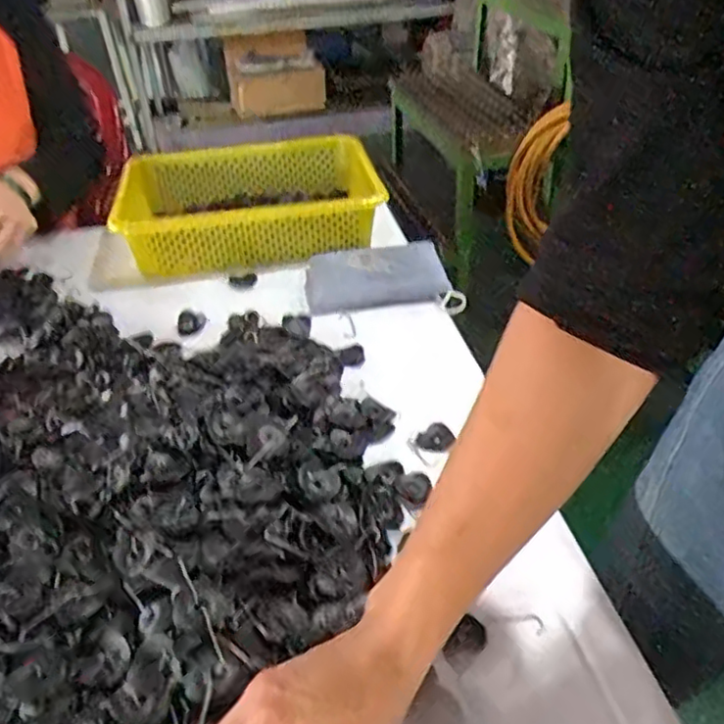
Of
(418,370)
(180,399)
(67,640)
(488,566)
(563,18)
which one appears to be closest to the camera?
(488,566)

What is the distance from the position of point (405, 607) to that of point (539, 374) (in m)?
0.137

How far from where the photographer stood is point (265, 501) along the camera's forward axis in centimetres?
53.0

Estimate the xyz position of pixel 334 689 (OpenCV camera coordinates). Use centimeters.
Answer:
(-1.3, 15.9, 32.3)

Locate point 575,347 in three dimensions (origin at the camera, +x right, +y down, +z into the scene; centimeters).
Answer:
(10.9, -0.8, 34.0)

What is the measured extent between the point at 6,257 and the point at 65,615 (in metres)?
0.600

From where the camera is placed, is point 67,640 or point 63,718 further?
point 67,640

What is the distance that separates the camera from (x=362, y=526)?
515 millimetres

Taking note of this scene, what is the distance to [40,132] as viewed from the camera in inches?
45.16

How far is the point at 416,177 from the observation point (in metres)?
2.068

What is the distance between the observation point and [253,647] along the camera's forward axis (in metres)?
0.454

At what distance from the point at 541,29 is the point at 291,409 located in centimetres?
224.2

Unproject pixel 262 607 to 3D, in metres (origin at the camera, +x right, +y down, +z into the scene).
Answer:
(-0.071, 0.175, 0.474)

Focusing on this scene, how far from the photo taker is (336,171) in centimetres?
106.8

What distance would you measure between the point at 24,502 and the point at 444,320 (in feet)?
1.599

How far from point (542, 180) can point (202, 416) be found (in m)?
1.189

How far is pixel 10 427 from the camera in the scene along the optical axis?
0.637 m

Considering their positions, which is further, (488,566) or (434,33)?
(434,33)

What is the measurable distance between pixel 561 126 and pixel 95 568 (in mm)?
1397

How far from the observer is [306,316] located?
2.624 feet

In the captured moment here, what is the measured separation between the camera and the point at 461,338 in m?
0.803

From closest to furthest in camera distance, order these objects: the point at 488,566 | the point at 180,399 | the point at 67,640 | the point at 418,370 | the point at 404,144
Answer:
the point at 488,566 < the point at 67,640 < the point at 180,399 < the point at 418,370 < the point at 404,144
